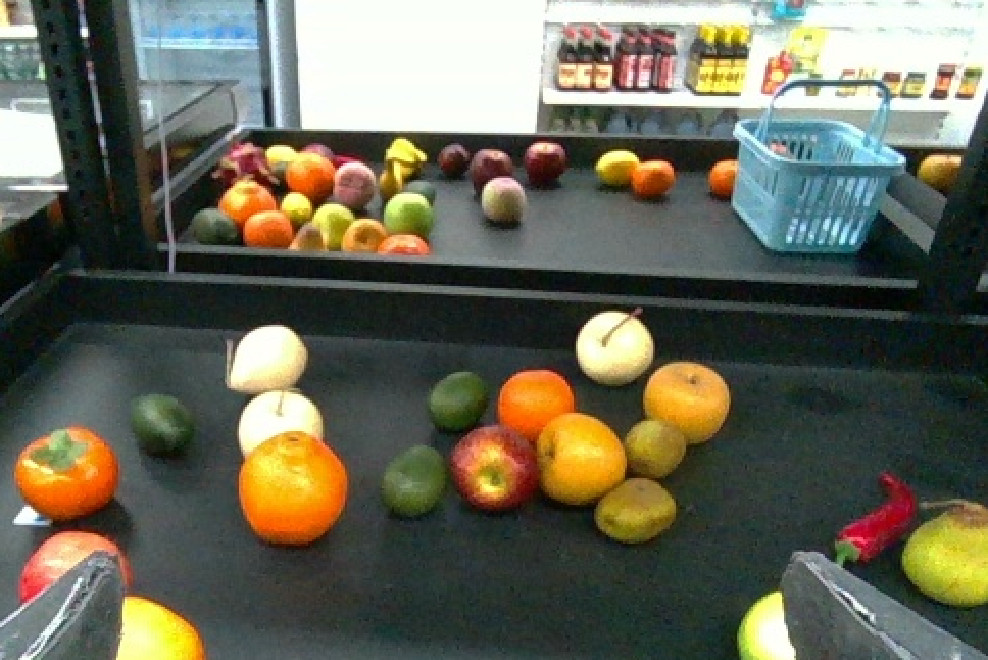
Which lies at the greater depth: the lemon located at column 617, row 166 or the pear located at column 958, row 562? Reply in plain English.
Comparing the lemon located at column 617, row 166 with the pear located at column 958, row 562, the object at greater depth is the lemon.
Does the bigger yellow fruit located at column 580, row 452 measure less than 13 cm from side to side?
yep
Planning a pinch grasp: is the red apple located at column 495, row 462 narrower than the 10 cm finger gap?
yep
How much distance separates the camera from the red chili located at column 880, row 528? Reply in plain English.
From the lens, the red chili located at column 880, row 528 is about 69.5 cm away.
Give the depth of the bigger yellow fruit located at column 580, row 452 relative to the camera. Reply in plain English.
Looking through the camera, the bigger yellow fruit located at column 580, row 452 is about 73.8 cm away.
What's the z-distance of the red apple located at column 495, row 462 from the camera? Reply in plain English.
The red apple located at column 495, row 462 is at a depth of 73.7 cm.
